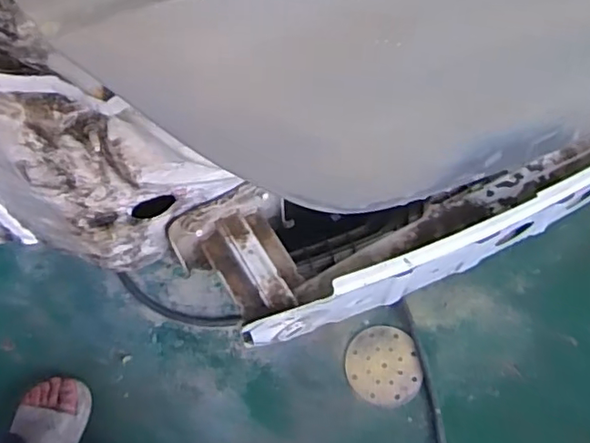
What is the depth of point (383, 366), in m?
1.107
